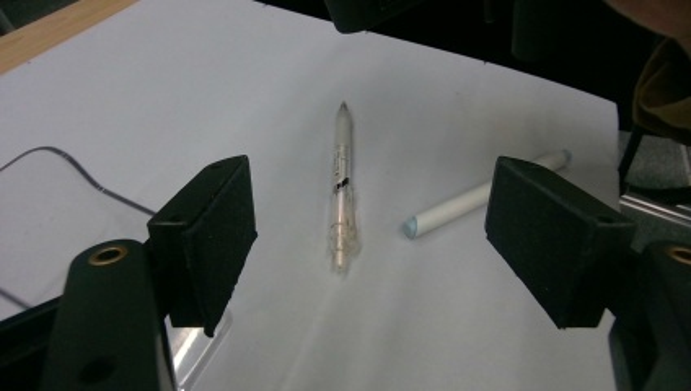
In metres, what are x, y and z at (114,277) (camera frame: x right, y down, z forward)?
(-0.042, 0.015, 0.064)

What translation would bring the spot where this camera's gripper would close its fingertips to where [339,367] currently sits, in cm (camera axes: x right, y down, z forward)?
(-1.3, 8.5, 6.7)

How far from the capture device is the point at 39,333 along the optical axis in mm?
64

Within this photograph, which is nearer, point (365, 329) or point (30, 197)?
point (30, 197)

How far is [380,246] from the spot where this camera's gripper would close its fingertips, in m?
0.11

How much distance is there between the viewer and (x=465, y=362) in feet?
0.60

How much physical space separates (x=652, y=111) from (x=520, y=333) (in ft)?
0.51

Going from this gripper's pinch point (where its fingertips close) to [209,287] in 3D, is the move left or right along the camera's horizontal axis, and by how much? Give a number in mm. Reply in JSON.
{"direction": "left", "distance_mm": 40}

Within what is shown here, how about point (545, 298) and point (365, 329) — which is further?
point (365, 329)

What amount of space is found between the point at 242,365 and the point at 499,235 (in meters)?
0.14

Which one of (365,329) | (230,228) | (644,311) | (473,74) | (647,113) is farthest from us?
(473,74)

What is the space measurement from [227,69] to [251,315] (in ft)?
0.77

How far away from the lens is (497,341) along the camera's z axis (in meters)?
0.19

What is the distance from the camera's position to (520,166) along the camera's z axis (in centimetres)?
9.9

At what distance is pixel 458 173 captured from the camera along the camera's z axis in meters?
0.26

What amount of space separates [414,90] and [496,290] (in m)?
0.19

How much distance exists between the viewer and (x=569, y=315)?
7.9 cm

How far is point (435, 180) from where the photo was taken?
0.834 ft

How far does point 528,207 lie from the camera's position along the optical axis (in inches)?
3.61

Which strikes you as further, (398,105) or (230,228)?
(398,105)

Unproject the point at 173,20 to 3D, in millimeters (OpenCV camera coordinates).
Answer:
(-183, -187, 374)

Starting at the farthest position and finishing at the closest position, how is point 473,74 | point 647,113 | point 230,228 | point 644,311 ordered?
point 473,74
point 647,113
point 230,228
point 644,311

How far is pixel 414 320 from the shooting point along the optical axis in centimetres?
19.4

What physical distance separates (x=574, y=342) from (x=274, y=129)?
241 millimetres

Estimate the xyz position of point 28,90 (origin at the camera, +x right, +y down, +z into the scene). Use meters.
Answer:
(-0.269, -0.089, 0.297)

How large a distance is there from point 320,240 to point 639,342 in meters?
0.17

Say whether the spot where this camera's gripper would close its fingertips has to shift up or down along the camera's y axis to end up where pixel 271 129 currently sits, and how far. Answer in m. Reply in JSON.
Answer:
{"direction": "up", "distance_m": 0.054}
